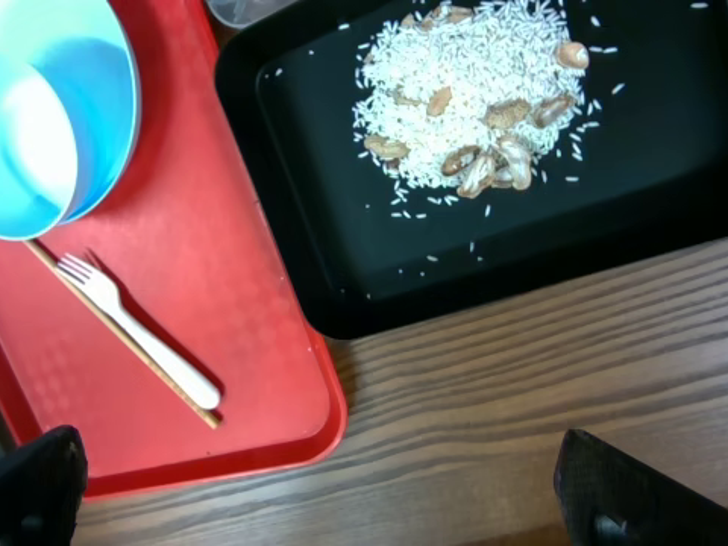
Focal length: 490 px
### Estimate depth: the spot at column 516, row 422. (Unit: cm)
Around 33.6 centimetres

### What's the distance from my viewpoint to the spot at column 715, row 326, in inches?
Around 11.9 inches

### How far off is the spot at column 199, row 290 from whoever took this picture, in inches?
Around 13.7 inches

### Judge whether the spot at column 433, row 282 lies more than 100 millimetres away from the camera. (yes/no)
Yes

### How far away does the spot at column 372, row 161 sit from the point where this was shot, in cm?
Around 30.5 centimetres

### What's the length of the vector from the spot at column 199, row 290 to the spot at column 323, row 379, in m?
Around 0.110 metres

